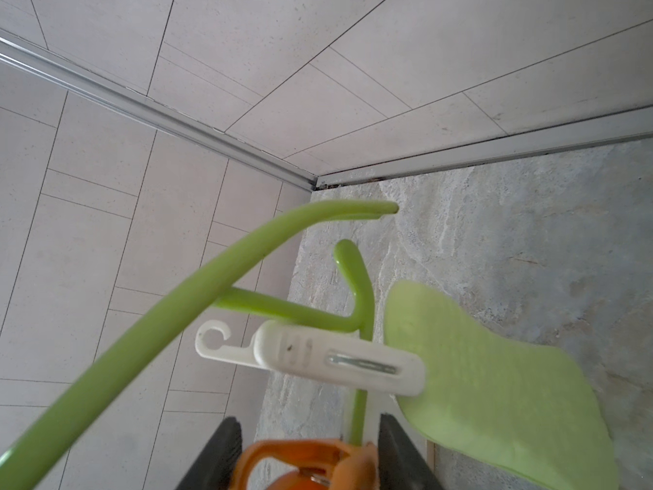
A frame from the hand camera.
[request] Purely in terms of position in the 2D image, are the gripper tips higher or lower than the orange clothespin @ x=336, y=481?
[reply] higher
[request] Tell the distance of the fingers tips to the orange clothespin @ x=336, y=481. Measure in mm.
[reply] approx 16 mm
